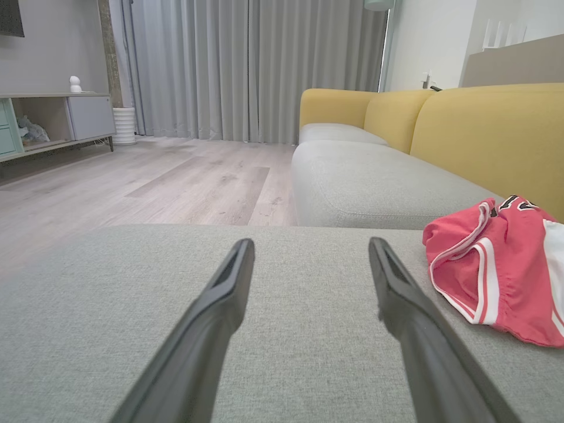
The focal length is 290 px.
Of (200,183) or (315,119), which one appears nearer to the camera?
(200,183)

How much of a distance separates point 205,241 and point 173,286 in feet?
0.355

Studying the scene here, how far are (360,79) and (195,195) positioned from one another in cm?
267.5

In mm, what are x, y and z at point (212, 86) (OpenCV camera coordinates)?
(-816, -1486, 3529)

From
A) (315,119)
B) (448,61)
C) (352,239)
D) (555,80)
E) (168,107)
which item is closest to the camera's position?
(352,239)

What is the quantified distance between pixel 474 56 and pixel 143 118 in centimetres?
352.4

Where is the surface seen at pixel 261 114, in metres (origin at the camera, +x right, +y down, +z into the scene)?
(-0.248, -1.187, 3.609)

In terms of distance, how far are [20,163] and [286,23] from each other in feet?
9.275

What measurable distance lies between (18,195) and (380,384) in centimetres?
204.1

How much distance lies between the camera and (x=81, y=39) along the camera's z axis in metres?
2.700

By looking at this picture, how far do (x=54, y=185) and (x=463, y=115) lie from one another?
219.6 cm

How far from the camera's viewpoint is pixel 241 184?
1.962 meters

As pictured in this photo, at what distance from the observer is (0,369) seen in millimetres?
211

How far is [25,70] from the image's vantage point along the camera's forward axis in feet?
7.145

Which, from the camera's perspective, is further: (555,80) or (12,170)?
(12,170)

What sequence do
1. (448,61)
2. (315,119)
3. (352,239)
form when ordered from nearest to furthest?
(352,239) < (448,61) < (315,119)

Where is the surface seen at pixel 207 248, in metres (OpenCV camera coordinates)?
(-0.095, 0.048, 0.378)

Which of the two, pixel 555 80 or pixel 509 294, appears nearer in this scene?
pixel 509 294

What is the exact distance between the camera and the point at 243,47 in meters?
3.369

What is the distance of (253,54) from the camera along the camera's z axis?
3.385 m

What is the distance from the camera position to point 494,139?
893mm

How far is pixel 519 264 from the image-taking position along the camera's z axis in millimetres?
244

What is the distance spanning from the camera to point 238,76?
11.398ft
